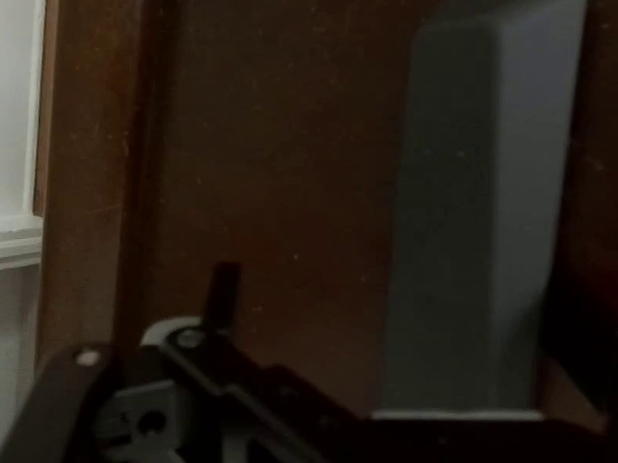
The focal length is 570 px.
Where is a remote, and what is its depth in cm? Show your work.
Pixel: (462, 199)
Edge pixels: (396, 186), (560, 206)
Size in pixels = √((560 − 396)² + (206 − 186)²) = 165 px
Physical size ≈ 4.2 cm
Depth = focal length × physical size ÷ size in pixels = 570 × 4.2 ÷ 165 = 14.5 cm
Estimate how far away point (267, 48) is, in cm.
21.4
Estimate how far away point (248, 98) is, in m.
0.222
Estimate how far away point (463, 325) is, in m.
0.149
